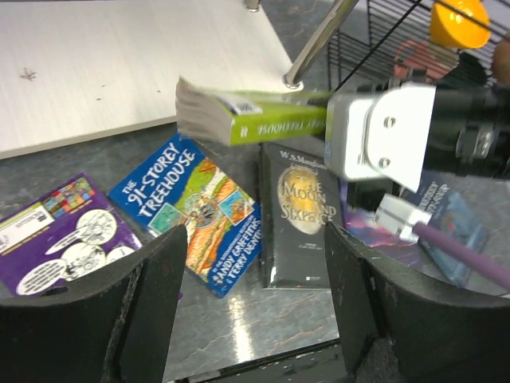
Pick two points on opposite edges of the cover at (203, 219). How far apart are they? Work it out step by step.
True size ≈ 19.5 cm
Endpoints: (144, 162), (249, 264)
Apparent size = √((249 − 144)² + (264 − 162)²) = 146 px
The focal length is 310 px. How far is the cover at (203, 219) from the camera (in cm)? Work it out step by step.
Distance from the camera = focal length × true size ÷ apparent size = 310 × 19.5 ÷ 146 = 41.4 cm
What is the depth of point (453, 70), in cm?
65.3
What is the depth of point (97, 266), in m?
0.358
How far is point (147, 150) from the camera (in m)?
0.450
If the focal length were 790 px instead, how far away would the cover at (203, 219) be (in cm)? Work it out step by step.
Distance from the camera = focal length × true size ÷ apparent size = 790 × 19.5 ÷ 146 = 105.5 cm
